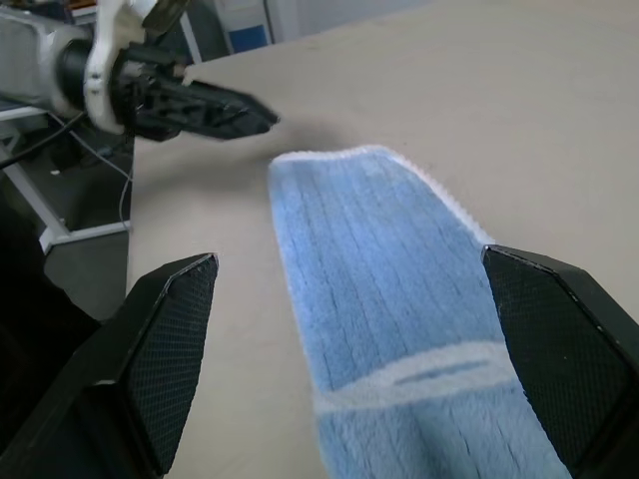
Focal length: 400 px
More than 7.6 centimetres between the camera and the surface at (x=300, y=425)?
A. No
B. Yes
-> B
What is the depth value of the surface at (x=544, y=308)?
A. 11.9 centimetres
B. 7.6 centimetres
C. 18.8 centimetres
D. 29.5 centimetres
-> B
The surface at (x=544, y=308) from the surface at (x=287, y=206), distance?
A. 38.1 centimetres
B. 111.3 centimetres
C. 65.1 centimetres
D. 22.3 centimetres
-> D
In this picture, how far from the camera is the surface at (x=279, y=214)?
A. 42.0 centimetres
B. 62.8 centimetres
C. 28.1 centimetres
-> C
